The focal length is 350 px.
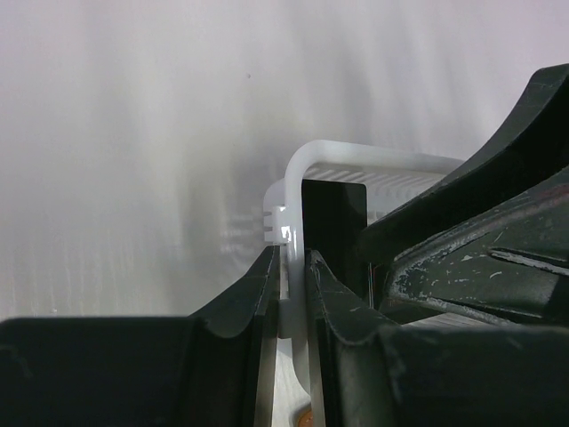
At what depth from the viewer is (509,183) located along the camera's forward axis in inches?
5.13

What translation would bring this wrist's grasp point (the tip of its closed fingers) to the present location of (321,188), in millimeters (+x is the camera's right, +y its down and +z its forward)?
(15, -32, 23)

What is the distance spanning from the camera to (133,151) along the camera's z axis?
157 millimetres

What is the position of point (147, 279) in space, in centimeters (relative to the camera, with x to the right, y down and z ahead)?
(-6.2, 2.9, 15.2)

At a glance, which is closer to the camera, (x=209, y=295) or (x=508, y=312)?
(x=508, y=312)

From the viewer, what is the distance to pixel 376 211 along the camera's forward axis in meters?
0.215

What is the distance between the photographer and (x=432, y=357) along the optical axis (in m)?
0.031

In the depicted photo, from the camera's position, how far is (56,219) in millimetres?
138

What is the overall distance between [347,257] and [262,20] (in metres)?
0.145

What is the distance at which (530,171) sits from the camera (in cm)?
12.9

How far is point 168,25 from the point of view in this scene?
6.82 inches

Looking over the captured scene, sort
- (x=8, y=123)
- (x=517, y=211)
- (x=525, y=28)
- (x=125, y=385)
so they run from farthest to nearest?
1. (x=525, y=28)
2. (x=8, y=123)
3. (x=517, y=211)
4. (x=125, y=385)

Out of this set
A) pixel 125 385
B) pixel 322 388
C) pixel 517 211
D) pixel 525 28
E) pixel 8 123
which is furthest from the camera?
pixel 525 28

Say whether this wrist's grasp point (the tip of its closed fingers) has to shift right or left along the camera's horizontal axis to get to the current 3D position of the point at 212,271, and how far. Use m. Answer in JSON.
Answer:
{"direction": "left", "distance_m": 0.038}

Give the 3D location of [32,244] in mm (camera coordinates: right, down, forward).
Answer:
(-100, 12, 133)

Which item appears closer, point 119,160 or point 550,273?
point 550,273

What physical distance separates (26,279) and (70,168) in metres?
0.047

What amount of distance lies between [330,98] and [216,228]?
0.113 m

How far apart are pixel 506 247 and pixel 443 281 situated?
0.075ft

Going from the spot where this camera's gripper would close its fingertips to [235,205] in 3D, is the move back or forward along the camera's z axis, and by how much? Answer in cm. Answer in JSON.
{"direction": "forward", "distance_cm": 2.8}

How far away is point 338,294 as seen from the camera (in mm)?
95

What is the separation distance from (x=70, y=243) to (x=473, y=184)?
163 millimetres

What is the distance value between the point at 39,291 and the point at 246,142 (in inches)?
4.48

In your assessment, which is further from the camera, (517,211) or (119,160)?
(119,160)

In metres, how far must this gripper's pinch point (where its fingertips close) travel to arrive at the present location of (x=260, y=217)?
0.040

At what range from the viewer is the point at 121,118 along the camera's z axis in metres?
0.156

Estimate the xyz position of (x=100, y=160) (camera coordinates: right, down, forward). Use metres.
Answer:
(-0.082, -0.023, 0.149)
